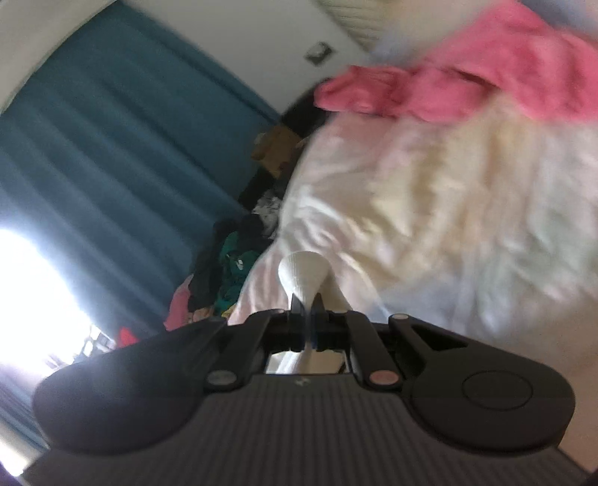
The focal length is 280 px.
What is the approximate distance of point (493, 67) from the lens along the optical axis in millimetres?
345

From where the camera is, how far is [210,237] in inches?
59.31

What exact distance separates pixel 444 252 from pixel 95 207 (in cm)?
163.4

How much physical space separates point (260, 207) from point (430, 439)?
143.7 cm

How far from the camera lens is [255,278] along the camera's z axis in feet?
1.96

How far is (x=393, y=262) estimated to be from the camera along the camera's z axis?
380mm

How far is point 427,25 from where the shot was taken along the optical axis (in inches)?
23.19

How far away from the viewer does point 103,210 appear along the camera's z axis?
1.26 metres

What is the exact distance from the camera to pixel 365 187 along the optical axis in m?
0.54

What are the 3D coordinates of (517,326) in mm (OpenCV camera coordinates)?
(202, 90, 195)

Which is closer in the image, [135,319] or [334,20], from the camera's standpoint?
[334,20]

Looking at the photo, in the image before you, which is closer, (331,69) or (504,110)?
(504,110)

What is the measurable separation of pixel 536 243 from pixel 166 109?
69.12 inches

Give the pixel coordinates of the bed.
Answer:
(449, 209)

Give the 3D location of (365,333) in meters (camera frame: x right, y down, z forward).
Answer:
(0.018, 0.031, 0.078)

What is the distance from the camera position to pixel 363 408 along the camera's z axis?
47mm

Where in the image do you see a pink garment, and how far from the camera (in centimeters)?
(467,82), 38.9 centimeters

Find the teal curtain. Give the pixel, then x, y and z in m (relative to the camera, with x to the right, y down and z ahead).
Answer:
(112, 150), at (-1.095, -0.461, 1.275)

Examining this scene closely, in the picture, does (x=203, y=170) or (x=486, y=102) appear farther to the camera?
(x=203, y=170)

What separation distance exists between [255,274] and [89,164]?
136.2cm
